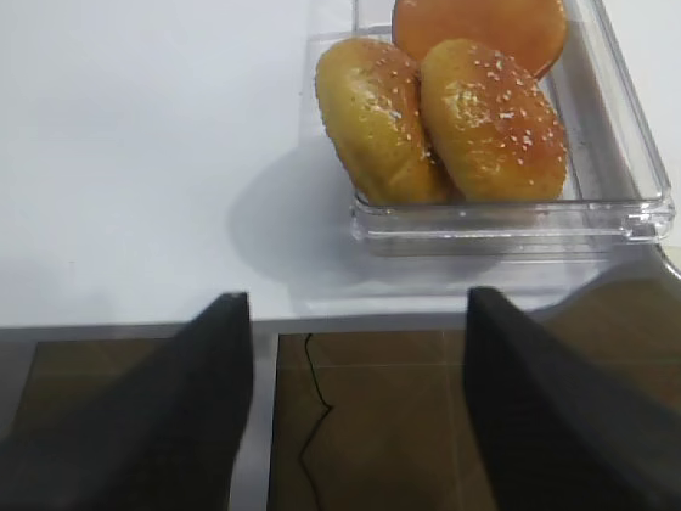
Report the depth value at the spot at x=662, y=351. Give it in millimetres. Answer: Looks like 1077 mm.
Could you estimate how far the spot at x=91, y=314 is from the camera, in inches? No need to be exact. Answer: Looks like 11 in.
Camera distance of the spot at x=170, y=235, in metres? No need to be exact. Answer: 0.30 m.
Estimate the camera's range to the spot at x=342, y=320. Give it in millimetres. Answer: It's 275 mm away.
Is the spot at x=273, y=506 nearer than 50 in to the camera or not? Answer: yes
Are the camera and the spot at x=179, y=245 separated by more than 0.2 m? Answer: yes
